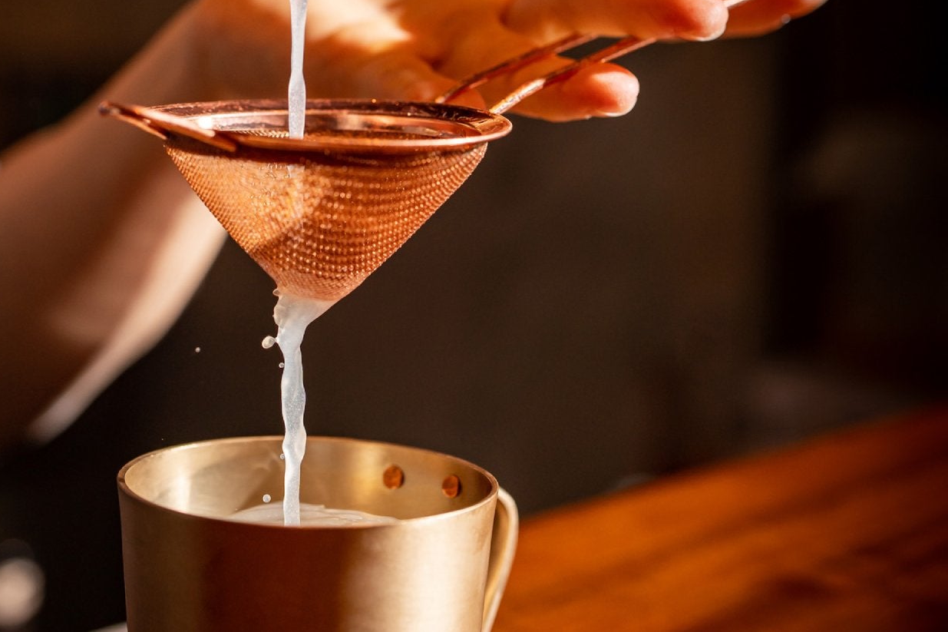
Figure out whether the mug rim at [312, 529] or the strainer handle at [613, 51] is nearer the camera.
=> mug rim
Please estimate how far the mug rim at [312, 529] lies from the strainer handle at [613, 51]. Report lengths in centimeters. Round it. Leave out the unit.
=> 15
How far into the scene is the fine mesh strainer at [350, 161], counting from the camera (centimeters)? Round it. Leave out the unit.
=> 36
